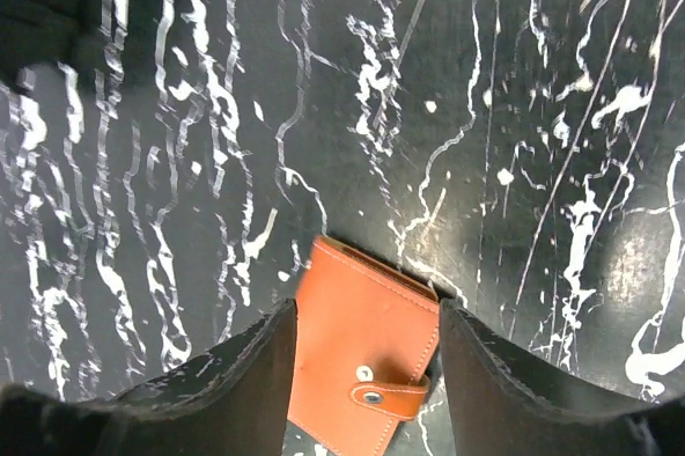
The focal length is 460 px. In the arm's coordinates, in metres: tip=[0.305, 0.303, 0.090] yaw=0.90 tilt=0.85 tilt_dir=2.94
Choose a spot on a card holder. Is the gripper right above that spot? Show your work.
Card holder: pixel (366, 344)
Where the gripper would land: (449, 273)
Gap right in the image ≈ -0.038 m
Gap up in the image ≈ -0.036 m
Image right, in the arm's axes = (cos(yaw), sin(yaw)) = (cos(0.90), sin(0.90)) = (0.622, 0.783)
Image up, in the arm's axes = (-sin(yaw), cos(yaw)) = (-0.783, 0.622)
Move = gap right × image right + gap up × image up = -0.038 × (0.622, 0.783) + (-0.036) × (-0.783, 0.622) = (0.005, -0.052) m
New position = tip + move = (0.305, 0.303) + (0.005, -0.052) = (0.310, 0.251) m
Distance to move = √(0.005² + (-0.052)²) = 0.052 m
Lined up (within 0.02 m)? 0.052 ≥ 0.02, so no
